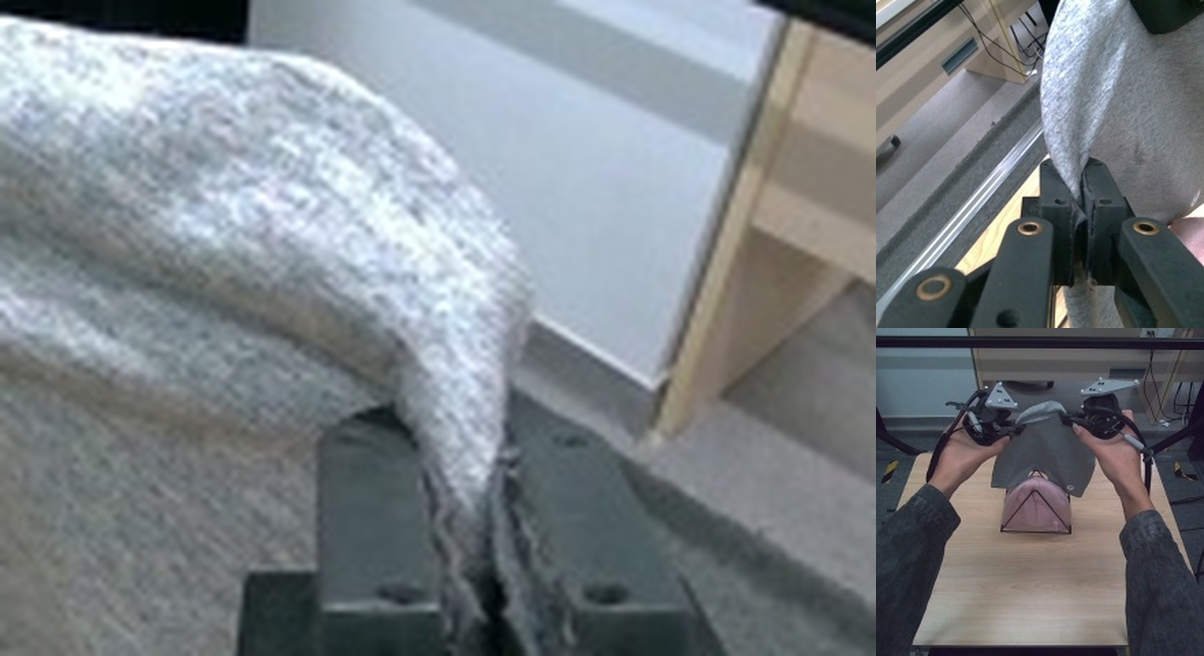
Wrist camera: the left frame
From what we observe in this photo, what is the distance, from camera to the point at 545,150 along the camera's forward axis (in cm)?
153.9

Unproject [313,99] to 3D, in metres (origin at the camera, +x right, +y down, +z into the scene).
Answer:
(-0.011, -0.019, 0.106)

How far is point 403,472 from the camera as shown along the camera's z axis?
9.4 centimetres

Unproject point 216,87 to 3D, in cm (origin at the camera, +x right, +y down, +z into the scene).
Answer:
(-1.9, -2.1, 10.9)

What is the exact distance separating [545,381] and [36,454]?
4.934ft

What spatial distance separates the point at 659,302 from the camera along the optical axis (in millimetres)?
1513

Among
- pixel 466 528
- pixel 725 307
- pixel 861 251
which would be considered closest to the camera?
pixel 466 528

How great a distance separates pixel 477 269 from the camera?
10.8 cm

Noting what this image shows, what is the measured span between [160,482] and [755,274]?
1.470 m

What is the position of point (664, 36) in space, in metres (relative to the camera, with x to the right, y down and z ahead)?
(0.241, -0.312, 1.378)

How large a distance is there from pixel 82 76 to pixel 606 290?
146.3cm

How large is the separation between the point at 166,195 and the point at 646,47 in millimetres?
1342

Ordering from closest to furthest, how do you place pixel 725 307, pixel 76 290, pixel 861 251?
1. pixel 76 290
2. pixel 861 251
3. pixel 725 307

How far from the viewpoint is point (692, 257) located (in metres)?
1.462

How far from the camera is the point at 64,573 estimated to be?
0.148 meters

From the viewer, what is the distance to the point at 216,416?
0.115 meters

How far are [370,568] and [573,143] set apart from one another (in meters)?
1.454

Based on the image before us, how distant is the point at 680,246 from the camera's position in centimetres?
146.5

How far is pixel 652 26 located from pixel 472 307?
4.374 ft

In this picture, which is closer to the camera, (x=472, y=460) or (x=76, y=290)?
(x=472, y=460)

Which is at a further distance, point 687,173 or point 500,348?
point 687,173

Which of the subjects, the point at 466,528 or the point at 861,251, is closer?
the point at 466,528

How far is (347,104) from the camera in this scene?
106 millimetres
